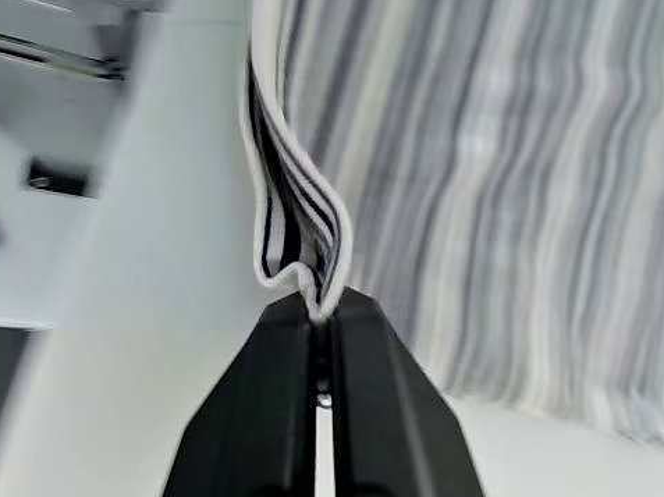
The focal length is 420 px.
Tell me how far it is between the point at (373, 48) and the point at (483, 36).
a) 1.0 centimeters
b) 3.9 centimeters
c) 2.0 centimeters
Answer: b
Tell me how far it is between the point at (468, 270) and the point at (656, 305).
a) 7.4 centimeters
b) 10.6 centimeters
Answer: a
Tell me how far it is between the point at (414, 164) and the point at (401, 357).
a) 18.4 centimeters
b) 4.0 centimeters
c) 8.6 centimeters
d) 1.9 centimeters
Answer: c
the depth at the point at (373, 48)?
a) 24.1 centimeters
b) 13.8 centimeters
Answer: b
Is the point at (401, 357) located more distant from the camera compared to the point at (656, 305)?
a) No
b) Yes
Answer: a
